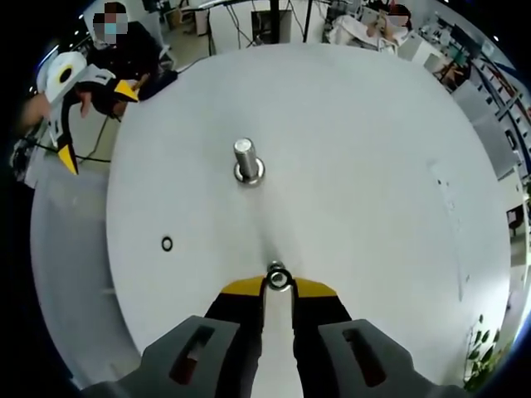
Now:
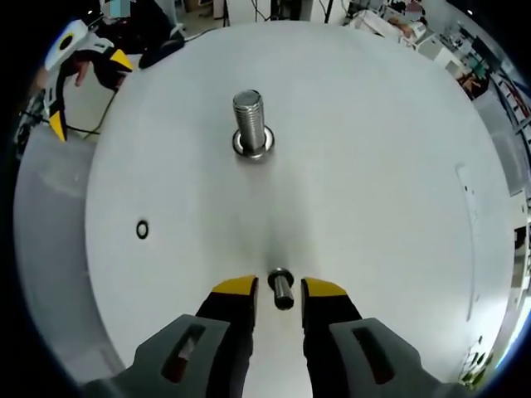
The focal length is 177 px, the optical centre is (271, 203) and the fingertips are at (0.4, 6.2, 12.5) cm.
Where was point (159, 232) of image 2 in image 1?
[182, 245]
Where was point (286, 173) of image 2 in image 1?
[277, 192]
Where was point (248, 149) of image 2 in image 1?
[246, 177]
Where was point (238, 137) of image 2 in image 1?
[237, 167]
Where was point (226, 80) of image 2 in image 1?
[219, 111]
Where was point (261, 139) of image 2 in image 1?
[255, 169]
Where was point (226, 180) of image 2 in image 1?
[230, 202]
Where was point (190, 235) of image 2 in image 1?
[206, 246]
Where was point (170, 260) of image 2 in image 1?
[192, 267]
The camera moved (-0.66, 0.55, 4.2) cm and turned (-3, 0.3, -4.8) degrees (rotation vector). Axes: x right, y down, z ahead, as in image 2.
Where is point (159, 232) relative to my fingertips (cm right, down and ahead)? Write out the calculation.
In image 1: (182, 245)
Lens distortion: too large to triangulate
Depth: about 14.2 cm
Right of the camera: about -10.6 cm
Down from the camera: about 2.8 cm
From the fingertips = (right, down, depth) - fingertips = (-10.6, 2.8, 14.2) - (0.4, 6.2, 12.5) = (-11.0, -3.4, 1.7) cm
Between the fingers? no
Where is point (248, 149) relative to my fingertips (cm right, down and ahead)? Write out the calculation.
In image 1: (246, 177)
Lens distortion: too large to triangulate
Depth: about 14.1 cm
Right of the camera = (x - centre x) * depth / focal length = (248 - 271) * 14.1 / 177 = -1.8 cm
Down from the camera = (y - centre y) * depth / focal length = (149 - 203) * 14.1 / 177 = -4.3 cm
From the fingertips = (right, down, depth) - fingertips = (-1.8, -4.3, 14.1) - (0.4, 6.2, 12.5) = (-2.2, -10.5, 1.6) cm
Between the fingers? no
